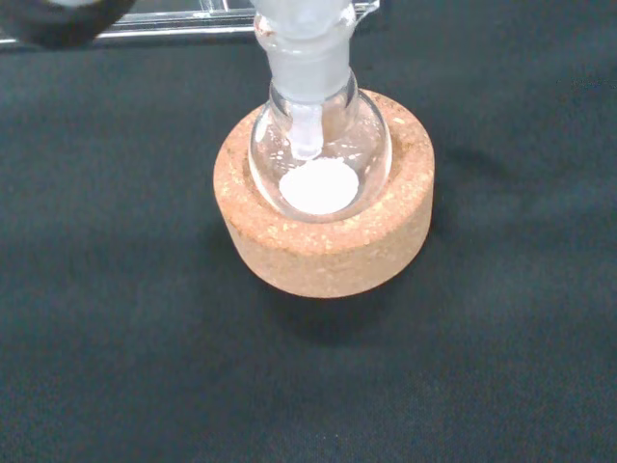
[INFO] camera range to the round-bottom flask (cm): 18.6
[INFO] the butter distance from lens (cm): not visible
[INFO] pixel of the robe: no robe visible
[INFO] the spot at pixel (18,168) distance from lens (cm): 25.9
